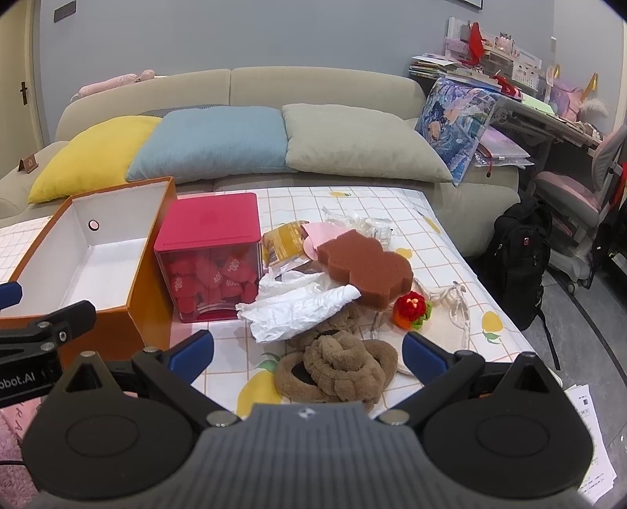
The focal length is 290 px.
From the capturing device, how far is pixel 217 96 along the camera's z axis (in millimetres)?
1139

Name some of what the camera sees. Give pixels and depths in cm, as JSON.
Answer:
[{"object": "white crumpled plastic bag", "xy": [301, 309], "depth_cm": 29.8}, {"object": "checked cloth", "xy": [443, 250], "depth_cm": 50.3}, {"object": "black backpack", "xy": [521, 258], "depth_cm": 75.2}, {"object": "brown sponge", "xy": [364, 266], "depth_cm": 34.3}, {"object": "red lid", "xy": [210, 221], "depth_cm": 32.8}, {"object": "red knitted ball", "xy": [412, 309], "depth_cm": 33.3}]

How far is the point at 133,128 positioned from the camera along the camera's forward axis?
745 millimetres

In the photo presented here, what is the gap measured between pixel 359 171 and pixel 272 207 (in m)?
0.255

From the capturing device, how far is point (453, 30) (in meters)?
1.133

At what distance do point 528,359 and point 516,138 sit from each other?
185.0 centimetres

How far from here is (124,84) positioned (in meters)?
1.097

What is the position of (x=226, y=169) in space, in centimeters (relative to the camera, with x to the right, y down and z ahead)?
(-20.2, -23.1, 67.7)

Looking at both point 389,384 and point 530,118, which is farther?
point 530,118

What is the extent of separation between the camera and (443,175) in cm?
72.5

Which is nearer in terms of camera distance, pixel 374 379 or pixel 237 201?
pixel 374 379

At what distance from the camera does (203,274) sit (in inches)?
12.71

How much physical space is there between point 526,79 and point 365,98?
106.1cm

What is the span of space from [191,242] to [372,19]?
1.585m

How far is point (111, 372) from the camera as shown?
7.3 cm

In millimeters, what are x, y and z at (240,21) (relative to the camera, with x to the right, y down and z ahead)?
(-339, -1210, 1066)

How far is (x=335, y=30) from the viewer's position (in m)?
1.159

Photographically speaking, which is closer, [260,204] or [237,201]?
[237,201]
